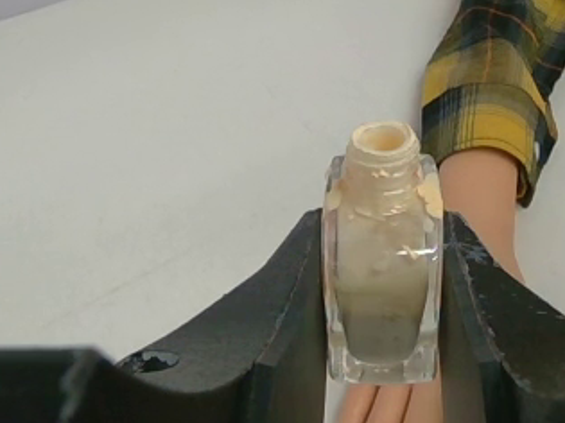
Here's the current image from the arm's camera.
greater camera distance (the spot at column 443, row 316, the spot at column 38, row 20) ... The spot at column 38, row 20.
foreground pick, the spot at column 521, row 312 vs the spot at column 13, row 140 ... The spot at column 521, row 312.
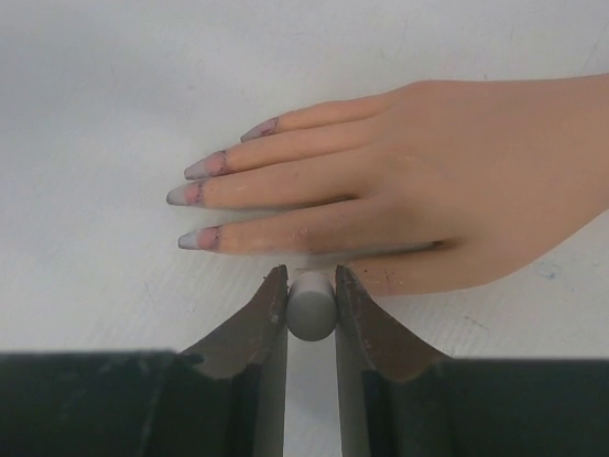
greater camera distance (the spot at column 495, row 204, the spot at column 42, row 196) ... The spot at column 42, row 196.
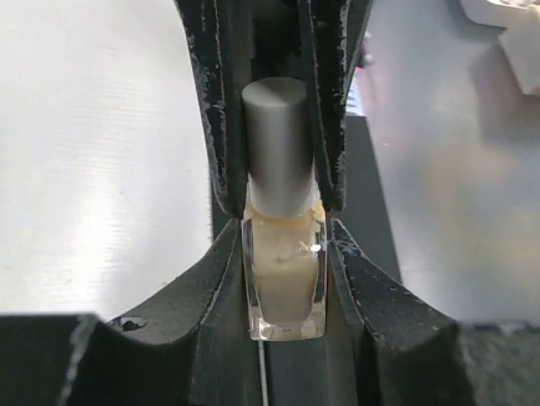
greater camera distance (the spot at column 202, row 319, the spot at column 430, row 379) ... The spot at column 202, row 319.
